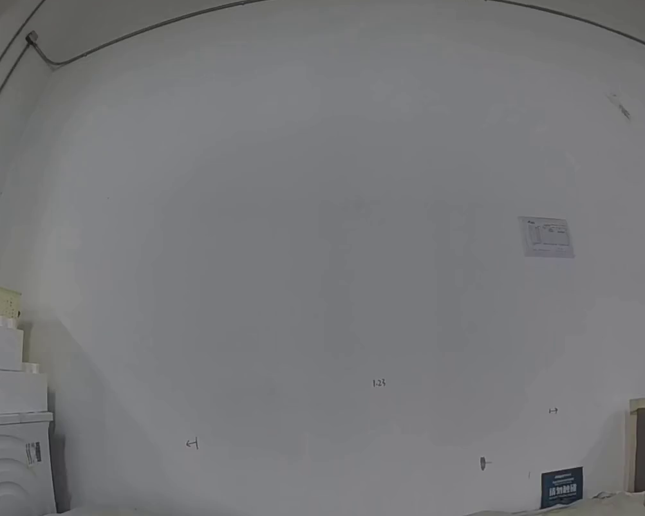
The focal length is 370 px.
closest to cam between the point at 552,389 and the point at 119,279?

The point at 552,389

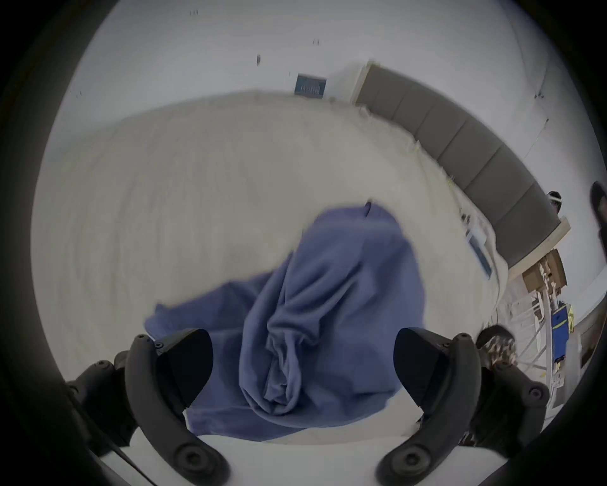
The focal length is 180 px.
closest to cam between the point at 169,207 and the point at 370,392?

The point at 370,392

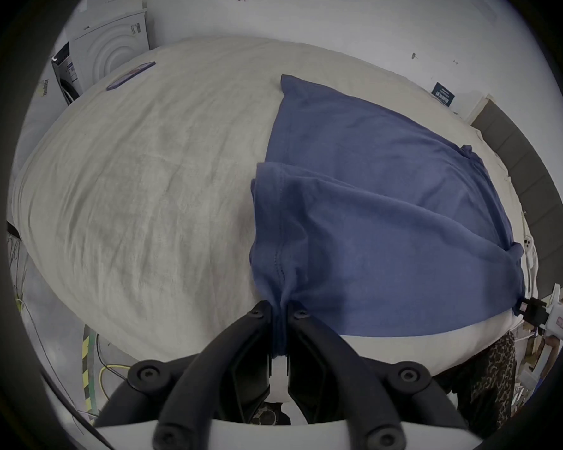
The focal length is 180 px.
closest to cam between the point at 379,180 and the point at 275,216?

The point at 275,216

